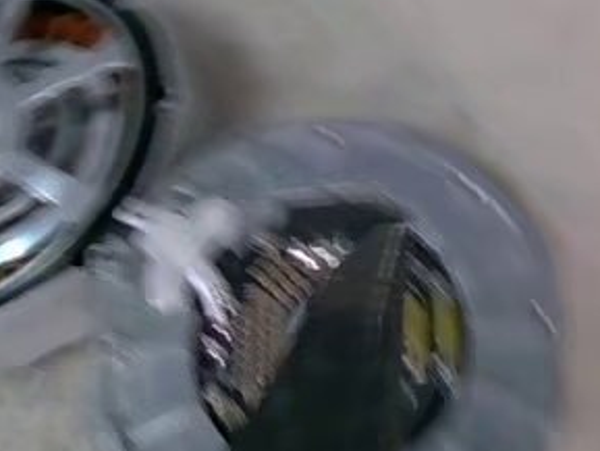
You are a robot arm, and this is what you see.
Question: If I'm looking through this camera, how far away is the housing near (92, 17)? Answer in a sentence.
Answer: From the viewpoint of this photo, the housing near (92, 17) is 191 millimetres away.

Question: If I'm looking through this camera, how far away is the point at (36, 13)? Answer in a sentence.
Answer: From the viewpoint of this photo, the point at (36, 13) is 196 millimetres away.

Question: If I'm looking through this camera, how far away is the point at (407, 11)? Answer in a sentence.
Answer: From the viewpoint of this photo, the point at (407, 11) is 200 millimetres away.

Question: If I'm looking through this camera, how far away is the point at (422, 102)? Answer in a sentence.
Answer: From the viewpoint of this photo, the point at (422, 102) is 188 millimetres away.

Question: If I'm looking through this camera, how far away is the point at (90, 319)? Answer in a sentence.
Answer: From the viewpoint of this photo, the point at (90, 319) is 176 millimetres away.

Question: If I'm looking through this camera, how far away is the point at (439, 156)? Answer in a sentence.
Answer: From the viewpoint of this photo, the point at (439, 156) is 167 millimetres away.

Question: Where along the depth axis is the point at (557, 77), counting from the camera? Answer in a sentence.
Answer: From the look of it, the point at (557, 77) is 181 millimetres from the camera.

